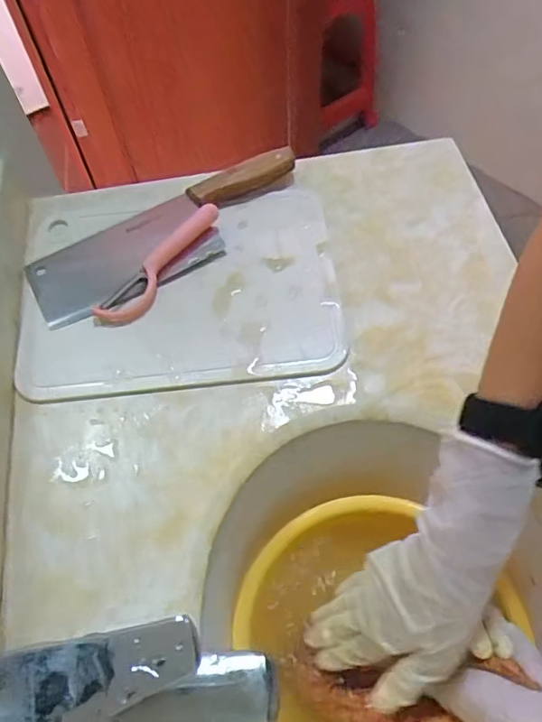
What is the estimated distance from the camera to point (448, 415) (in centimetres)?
44.2

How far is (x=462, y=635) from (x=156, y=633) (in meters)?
0.205

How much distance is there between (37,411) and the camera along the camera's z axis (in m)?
0.453

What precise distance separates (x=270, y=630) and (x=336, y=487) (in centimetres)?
13.2

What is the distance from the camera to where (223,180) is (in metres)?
0.550

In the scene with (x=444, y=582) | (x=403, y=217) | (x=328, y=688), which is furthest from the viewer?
(x=403, y=217)

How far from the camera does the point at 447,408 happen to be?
1.460ft

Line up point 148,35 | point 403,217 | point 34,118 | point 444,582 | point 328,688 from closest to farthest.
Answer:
point 444,582, point 328,688, point 403,217, point 148,35, point 34,118

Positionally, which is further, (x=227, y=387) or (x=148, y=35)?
(x=148, y=35)

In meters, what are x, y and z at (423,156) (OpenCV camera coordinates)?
(0.167, -0.224, 0.590)

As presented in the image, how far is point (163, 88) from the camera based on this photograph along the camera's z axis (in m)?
1.276

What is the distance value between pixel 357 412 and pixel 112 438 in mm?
203

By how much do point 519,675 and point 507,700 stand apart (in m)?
0.022

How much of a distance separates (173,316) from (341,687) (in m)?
0.340

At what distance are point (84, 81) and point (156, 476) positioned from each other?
1.138 m

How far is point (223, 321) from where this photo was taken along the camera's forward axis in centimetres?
48.5

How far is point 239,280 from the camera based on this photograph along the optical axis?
1.673 feet

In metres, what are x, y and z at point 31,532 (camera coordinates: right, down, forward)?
(-0.181, 0.129, 0.407)

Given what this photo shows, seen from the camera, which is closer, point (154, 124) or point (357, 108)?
point (154, 124)

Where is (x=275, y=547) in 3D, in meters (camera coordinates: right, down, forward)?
(0.004, 0.164, 0.475)

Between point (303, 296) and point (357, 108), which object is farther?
point (357, 108)

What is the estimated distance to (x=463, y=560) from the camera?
0.335 metres

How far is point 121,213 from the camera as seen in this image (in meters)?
0.557
